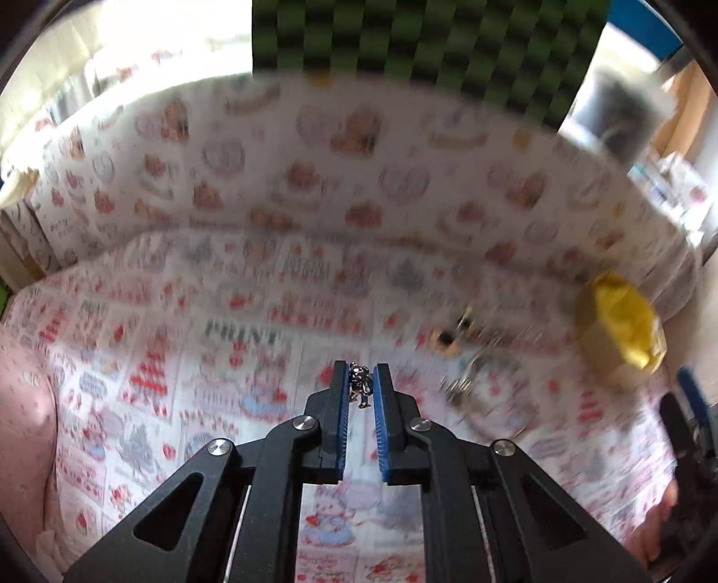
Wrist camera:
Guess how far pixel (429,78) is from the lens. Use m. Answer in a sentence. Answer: Seen from the camera, pixel (429,78) lies at a depth of 0.108m.
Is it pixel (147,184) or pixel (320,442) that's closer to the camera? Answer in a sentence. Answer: Between pixel (147,184) and pixel (320,442), the one more in the foreground is pixel (320,442).
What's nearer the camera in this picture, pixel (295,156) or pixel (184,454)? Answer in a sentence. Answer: In the depth comparison of pixel (295,156) and pixel (184,454), the closer one is pixel (184,454).
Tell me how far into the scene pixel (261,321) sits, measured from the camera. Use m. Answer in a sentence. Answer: The distance between the camera and pixel (261,321) comes out to 0.185m.
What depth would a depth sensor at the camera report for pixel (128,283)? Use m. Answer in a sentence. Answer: From where the picture was taken, pixel (128,283) is about 0.194m away.
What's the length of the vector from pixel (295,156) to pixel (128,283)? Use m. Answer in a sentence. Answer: The actual distance between pixel (295,156) and pixel (128,283) is close to 0.193m.
